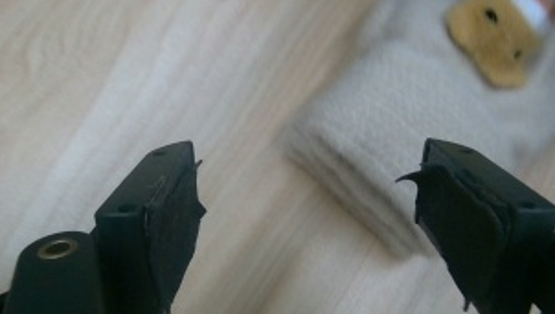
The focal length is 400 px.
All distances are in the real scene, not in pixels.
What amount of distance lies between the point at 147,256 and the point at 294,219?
9.8 cm

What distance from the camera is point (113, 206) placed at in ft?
0.248

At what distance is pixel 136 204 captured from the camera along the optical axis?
0.076 meters

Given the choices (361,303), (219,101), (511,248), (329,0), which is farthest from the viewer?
(329,0)

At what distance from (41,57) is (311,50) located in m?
0.123

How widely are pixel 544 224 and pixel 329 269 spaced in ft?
0.338

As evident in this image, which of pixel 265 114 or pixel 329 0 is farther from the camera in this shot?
pixel 329 0

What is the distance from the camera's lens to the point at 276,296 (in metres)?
0.155

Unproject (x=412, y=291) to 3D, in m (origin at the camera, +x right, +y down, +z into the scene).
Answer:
(0.056, 0.056, 0.162)

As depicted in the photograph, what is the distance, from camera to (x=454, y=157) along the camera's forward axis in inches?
3.61

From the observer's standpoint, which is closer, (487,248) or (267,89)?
(487,248)

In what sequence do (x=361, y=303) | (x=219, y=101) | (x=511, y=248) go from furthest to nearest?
(x=219, y=101)
(x=361, y=303)
(x=511, y=248)

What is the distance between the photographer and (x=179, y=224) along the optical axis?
0.089 m

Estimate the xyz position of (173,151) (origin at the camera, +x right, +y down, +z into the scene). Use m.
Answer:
(-0.026, -0.001, 0.102)

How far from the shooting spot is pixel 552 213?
0.218 ft

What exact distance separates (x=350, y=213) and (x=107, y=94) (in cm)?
11.8

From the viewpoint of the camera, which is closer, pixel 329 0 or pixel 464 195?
pixel 464 195

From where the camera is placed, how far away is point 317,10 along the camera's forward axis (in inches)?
8.09

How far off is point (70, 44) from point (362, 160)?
0.140 m

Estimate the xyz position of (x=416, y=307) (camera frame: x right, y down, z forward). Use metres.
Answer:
(0.057, 0.062, 0.160)

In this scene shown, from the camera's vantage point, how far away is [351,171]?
159mm

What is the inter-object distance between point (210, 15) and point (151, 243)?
0.489 feet

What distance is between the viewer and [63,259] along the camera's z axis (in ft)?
0.227
